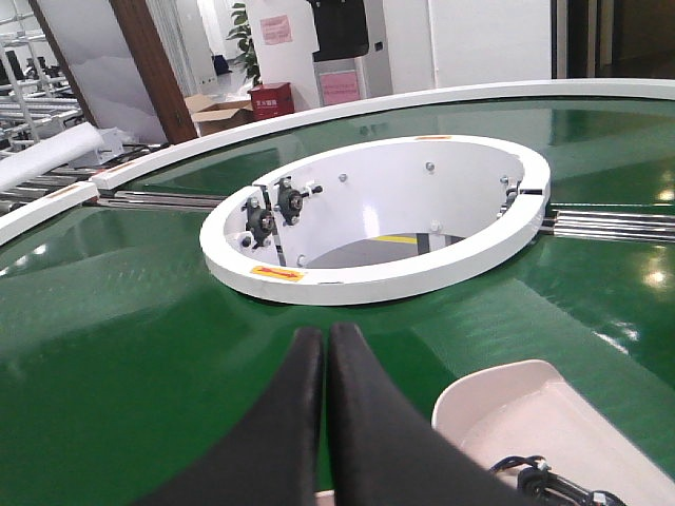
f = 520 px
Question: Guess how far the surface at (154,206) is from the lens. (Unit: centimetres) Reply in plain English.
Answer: The camera is separated from the surface at (154,206) by 119.7 cm.

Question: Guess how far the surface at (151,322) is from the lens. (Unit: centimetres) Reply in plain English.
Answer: The camera is separated from the surface at (151,322) by 71.1 cm.

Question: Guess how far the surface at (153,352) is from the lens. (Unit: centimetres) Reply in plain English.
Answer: The camera is separated from the surface at (153,352) by 64.5 cm.

